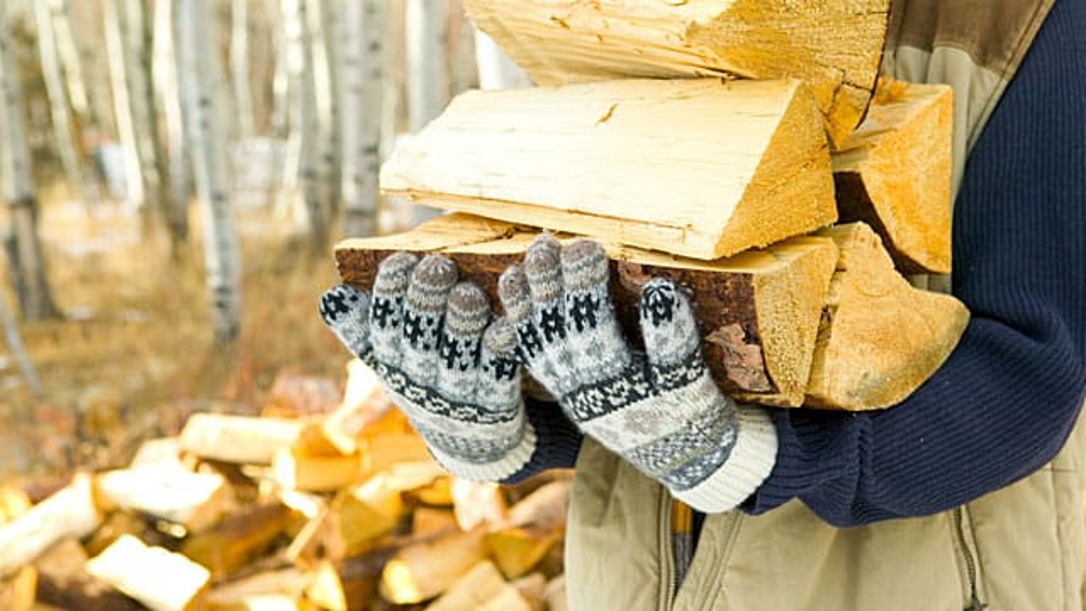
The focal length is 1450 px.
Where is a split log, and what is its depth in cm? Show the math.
Location: (723, 292)
Edge pixels: (343, 241), (815, 326)
Size in the image = √((815 - 343)² + (326 - 241)²) = 480 px
Real size ≈ 34.3 cm
Distance = focal length · real size / size in the image = 1450 · 34.3 / 480 = 103.6 cm
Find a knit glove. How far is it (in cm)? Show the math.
Location: (632, 381)
Edge pixels: (520, 265), (750, 493)
Size in the image = √((750 - 520)² + (493 - 265)²) = 324 px
Real size ≈ 23.1 cm
Distance = focal length · real size / size in the image = 1450 · 23.1 / 324 = 103.4 cm
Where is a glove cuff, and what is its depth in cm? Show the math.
Location: (491, 467)
Edge pixels: (445, 469), (535, 450)
Size in the image = √((535 - 445)² + (469 - 450)²) = 92 px
Real size ≈ 7.8 cm
Distance = focal length · real size / size in the image = 1450 · 7.8 / 92 = 122.9 cm
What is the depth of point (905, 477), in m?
1.131
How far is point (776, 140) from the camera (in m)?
1.036
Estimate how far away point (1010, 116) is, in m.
1.197
